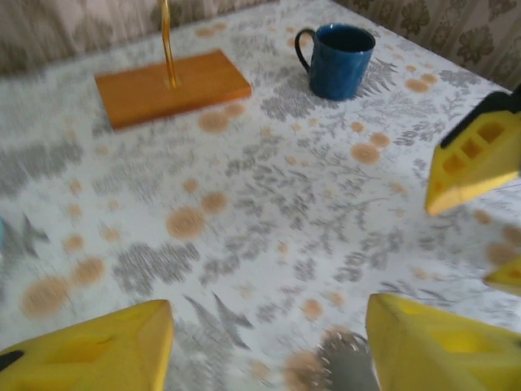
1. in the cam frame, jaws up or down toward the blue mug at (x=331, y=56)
up
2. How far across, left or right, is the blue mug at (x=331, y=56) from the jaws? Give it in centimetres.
right 9.4
